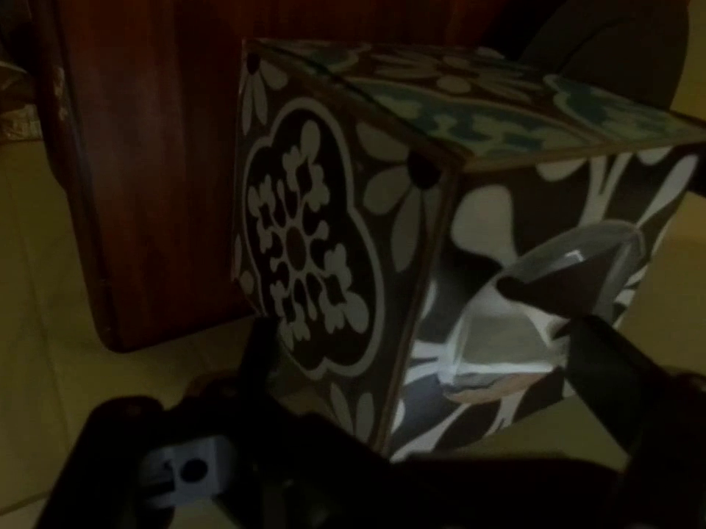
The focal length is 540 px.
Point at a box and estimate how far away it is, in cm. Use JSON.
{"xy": [462, 186], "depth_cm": 12.3}
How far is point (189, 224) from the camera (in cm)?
23.9
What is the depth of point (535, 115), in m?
0.157
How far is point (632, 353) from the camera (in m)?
0.132
